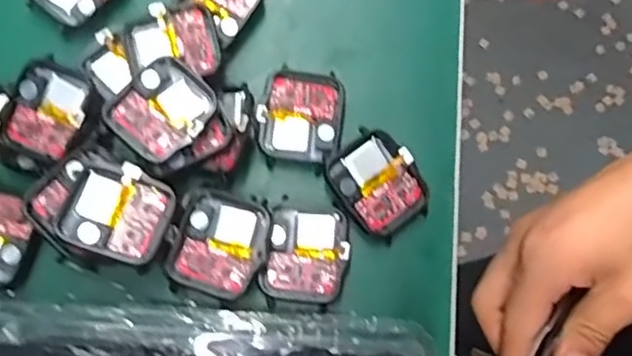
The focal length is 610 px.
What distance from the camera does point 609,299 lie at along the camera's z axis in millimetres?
286

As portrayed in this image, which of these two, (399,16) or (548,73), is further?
(548,73)

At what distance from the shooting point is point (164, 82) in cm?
26.7

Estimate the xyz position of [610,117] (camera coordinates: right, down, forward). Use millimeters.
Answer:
(501, -102, 1035)

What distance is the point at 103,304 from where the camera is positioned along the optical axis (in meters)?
0.250

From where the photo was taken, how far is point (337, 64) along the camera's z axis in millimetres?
299

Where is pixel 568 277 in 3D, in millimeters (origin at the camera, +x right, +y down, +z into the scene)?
(118, 46, 284)

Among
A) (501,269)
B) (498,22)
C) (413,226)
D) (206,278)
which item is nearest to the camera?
(206,278)

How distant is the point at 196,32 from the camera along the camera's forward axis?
0.281m

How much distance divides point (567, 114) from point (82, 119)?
36.92 inches

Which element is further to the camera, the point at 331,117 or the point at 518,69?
the point at 518,69

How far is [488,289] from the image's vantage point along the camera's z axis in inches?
12.75

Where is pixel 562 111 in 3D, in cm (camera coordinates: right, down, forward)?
(41.9, -11.4, 103.5)

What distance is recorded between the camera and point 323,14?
0.306 metres

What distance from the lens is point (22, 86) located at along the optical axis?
0.885 feet

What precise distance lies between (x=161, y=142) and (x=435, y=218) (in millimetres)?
128

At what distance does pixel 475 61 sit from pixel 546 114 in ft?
0.495

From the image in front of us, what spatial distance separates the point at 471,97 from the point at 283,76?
0.809 m

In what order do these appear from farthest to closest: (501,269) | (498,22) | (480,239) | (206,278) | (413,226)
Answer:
1. (498,22)
2. (480,239)
3. (501,269)
4. (413,226)
5. (206,278)

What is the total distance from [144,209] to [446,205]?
13.6cm

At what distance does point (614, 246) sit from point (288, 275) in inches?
5.79

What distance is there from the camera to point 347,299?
0.887ft

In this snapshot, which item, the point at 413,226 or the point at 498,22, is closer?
the point at 413,226
